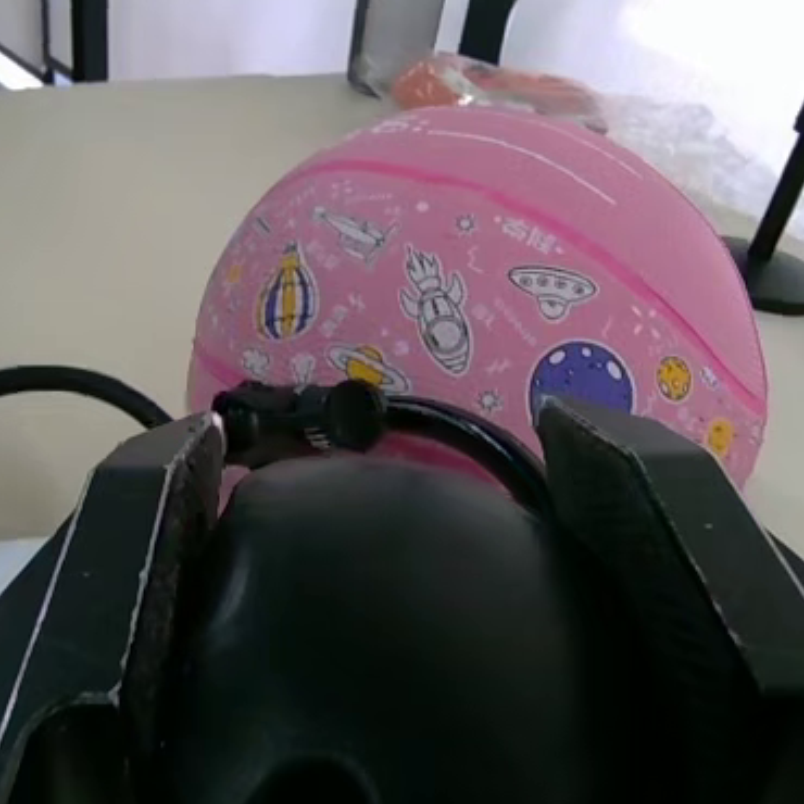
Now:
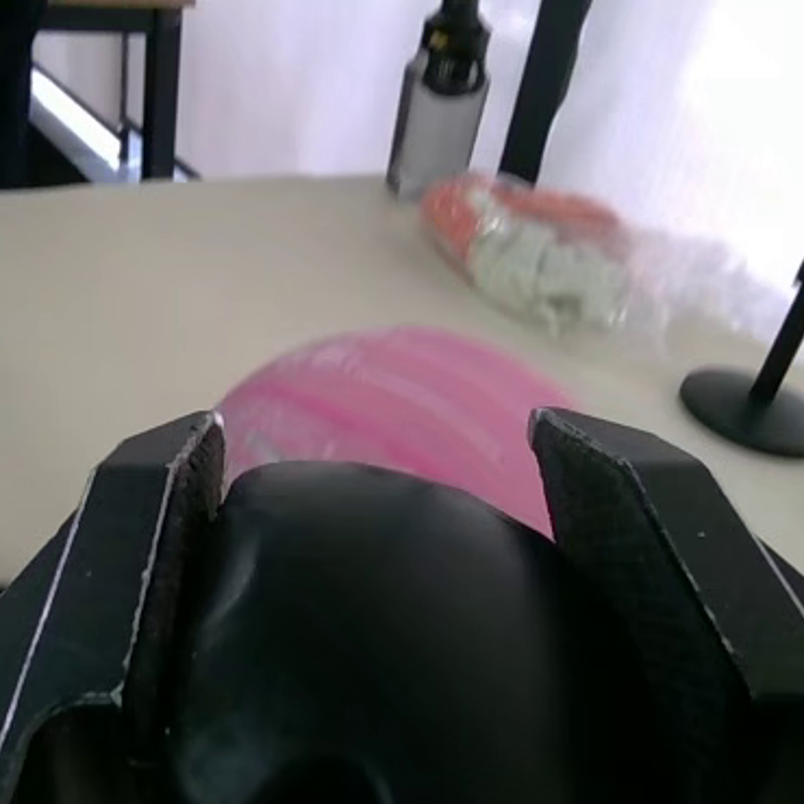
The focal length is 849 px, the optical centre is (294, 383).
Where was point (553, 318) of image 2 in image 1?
hidden
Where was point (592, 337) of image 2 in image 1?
hidden
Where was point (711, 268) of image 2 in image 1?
[696, 134]
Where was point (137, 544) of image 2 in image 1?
on the gripper
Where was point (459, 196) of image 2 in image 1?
[434, 76]
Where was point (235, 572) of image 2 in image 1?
on the gripper
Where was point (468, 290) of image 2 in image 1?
hidden
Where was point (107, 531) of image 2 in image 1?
on the gripper
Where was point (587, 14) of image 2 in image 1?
out of view
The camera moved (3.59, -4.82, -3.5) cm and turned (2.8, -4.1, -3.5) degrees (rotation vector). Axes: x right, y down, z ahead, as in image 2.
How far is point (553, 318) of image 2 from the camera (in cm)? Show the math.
Same point in image 1: hidden, so can't triangulate
Depth: about 65.6 cm
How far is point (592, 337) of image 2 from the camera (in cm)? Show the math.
Same point in image 1: hidden, so can't triangulate
Depth: about 64.4 cm
